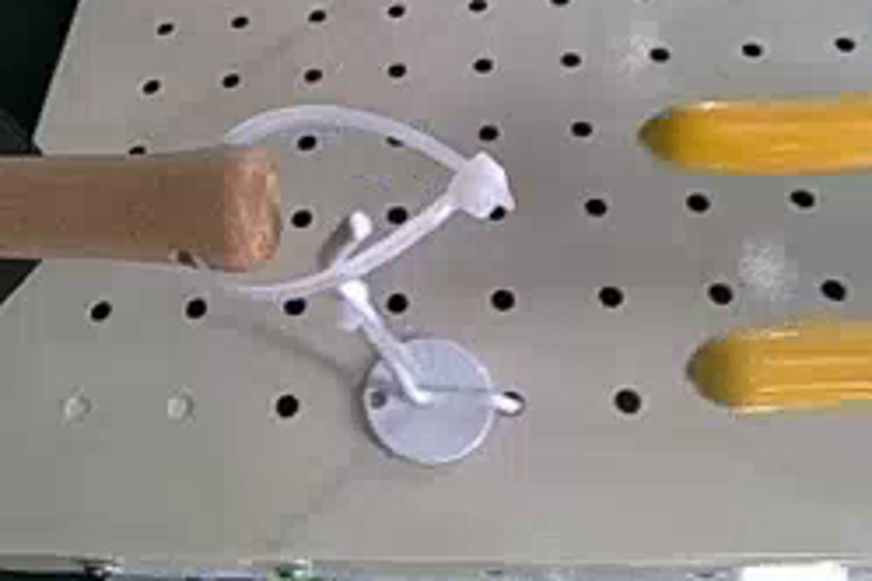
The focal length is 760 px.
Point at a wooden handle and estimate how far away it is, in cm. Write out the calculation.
Pixel: (176, 208)
Endpoints: (12, 159), (12, 257)
Size in pixels = 257 - 159 = 98 px
Real size: about 1.5 cm
Depth = focal length * real size / size in pixels = 760 * 1.5 / 98 = 11.6 cm
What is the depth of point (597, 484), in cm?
18.0
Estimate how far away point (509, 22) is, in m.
0.265
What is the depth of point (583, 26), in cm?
26.0
